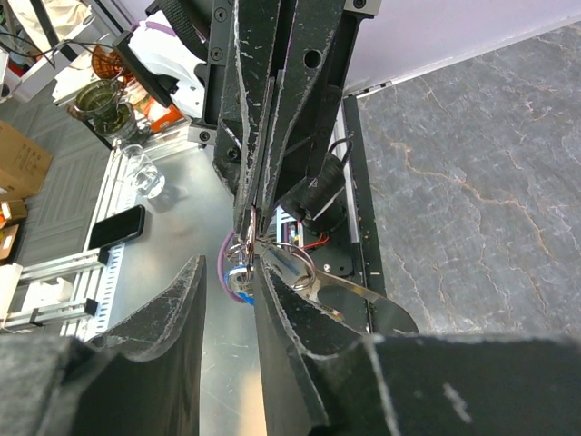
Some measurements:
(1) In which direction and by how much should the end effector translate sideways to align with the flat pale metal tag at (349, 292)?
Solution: right by 15.9 centimeters
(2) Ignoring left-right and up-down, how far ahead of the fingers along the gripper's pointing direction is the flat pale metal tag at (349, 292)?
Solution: 17.6 centimeters
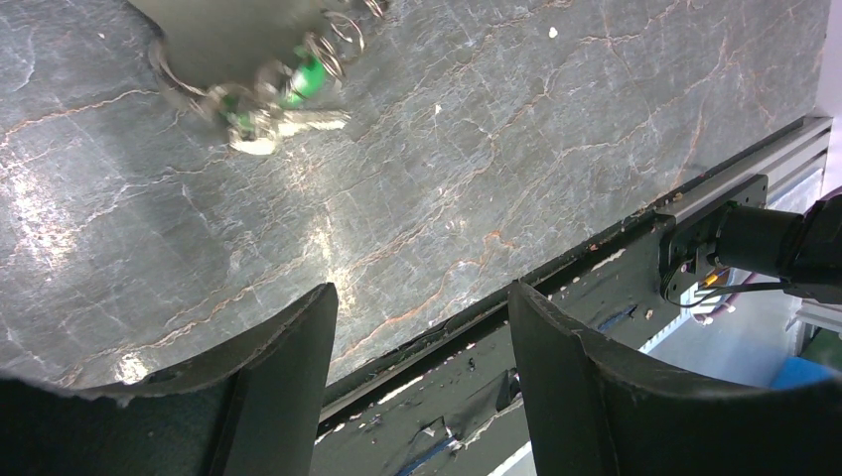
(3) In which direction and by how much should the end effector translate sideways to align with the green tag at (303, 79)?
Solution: left by 5.3 centimeters
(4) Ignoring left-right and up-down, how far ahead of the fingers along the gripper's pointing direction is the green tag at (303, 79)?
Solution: 9.4 centimeters
